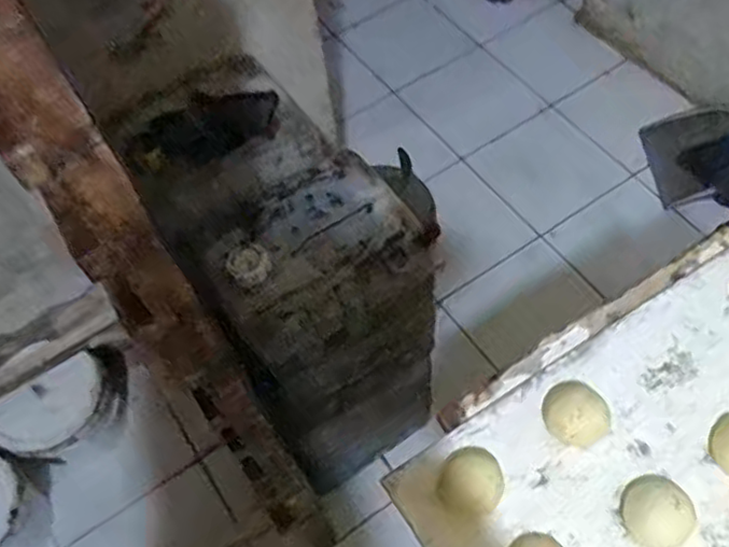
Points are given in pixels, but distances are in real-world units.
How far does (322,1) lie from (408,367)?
58.84 inches

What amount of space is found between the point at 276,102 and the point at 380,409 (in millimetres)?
527

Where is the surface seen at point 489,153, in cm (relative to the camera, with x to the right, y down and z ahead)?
(33.9, -32.6, 196.0)

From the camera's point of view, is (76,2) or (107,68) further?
(107,68)

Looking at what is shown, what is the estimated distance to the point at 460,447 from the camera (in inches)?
24.65

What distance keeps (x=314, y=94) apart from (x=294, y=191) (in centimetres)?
48.3

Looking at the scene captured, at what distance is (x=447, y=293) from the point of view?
1695 mm

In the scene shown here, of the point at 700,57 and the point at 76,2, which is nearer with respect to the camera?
the point at 76,2

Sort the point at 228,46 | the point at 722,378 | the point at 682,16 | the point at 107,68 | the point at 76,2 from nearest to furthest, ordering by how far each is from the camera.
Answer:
the point at 722,378
the point at 76,2
the point at 107,68
the point at 228,46
the point at 682,16

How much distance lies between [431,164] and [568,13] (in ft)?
2.520

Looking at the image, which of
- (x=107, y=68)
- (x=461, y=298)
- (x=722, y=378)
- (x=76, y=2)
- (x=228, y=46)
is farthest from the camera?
(x=461, y=298)

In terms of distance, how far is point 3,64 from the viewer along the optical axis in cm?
36.0

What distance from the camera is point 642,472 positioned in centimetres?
61.0

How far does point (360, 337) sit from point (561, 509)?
484 millimetres

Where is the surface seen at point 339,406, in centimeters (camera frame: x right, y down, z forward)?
(-3.9, 20.9, 114.6)

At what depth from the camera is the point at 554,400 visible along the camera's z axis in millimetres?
643

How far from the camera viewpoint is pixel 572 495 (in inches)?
23.79

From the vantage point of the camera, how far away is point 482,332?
1.599m

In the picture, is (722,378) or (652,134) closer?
(722,378)

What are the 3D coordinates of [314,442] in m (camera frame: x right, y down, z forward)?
(-0.078, 0.266, 1.152)

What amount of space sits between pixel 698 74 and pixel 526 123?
47.8 centimetres

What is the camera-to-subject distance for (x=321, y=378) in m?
1.052

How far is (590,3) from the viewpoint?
212.9 centimetres
